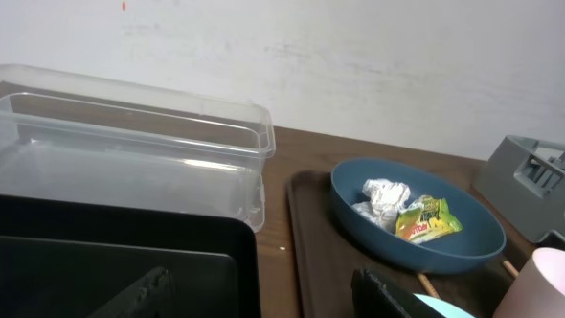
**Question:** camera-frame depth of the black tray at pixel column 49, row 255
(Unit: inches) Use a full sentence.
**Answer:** Measured from the camera, the black tray at pixel column 49, row 255 is 10.8 in away.

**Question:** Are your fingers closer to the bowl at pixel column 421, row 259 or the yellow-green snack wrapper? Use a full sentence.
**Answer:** Weighing the bowl at pixel column 421, row 259 against the yellow-green snack wrapper, the one closer to the hand is the bowl.

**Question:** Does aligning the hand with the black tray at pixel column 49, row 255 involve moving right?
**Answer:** no

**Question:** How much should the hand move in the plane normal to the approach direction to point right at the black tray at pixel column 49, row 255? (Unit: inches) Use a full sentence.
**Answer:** To line the gripper up with the black tray at pixel column 49, row 255 in its own frame, it should move 7.4 in left and 4.5 in down.

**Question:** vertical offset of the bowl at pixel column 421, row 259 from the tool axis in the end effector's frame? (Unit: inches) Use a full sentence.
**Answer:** The up/down move of the end effector in its own frame that lines it up with the bowl at pixel column 421, row 259 is 5.5 in down.

